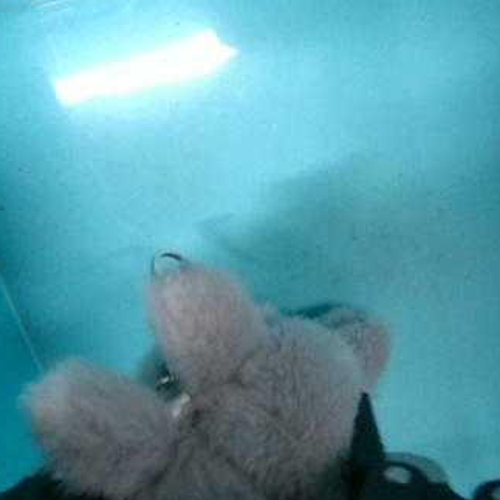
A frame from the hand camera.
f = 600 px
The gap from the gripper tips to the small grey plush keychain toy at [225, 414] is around 0.040 meters.
